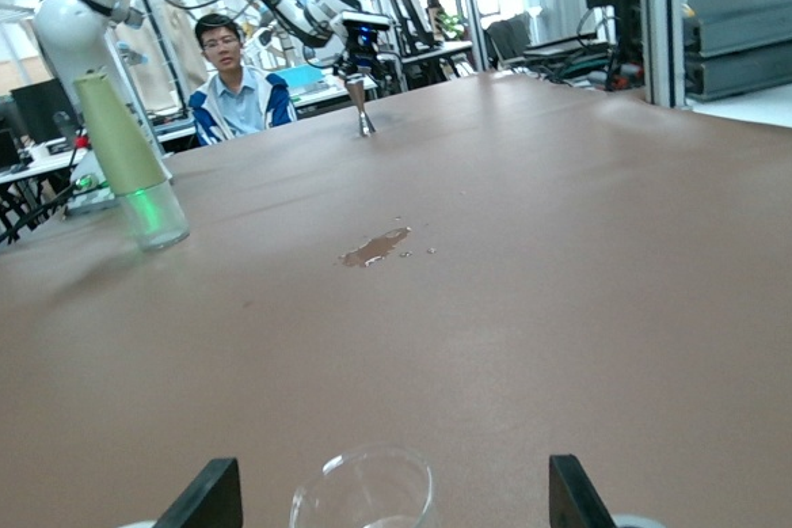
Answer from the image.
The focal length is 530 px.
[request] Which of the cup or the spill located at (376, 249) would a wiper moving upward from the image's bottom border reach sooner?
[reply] The cup
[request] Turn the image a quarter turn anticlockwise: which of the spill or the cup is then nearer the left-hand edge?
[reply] The spill
